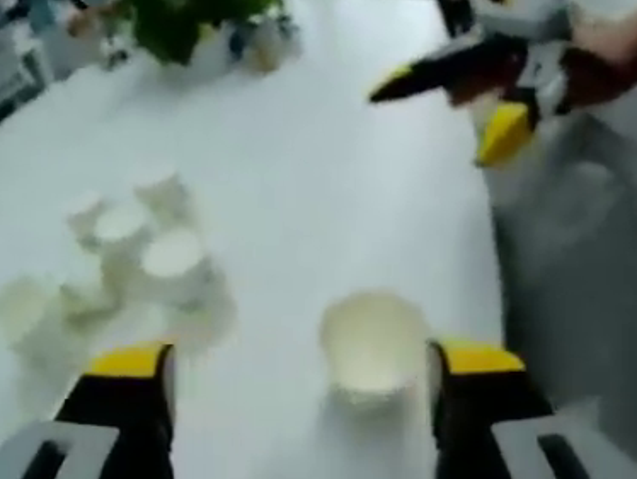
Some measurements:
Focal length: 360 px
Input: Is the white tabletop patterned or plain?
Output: The white tabletop looks plain, with no clear pattern on it.
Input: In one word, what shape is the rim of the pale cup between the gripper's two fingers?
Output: Round
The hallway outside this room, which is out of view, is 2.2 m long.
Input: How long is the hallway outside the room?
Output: 2.2 m long
Input: Quick one: depth of the lone white paper cup at column 375, row 346 (cm)? Roughly is fine.
Output: 21
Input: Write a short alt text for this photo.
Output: A blurry view of a gripper with yellow and black fingers over a white table holding several pale cups.
Input: How far is the potted plant at column 188, row 11 from me, looking through this camera (cm)? Roughly is fine.
Output: 57
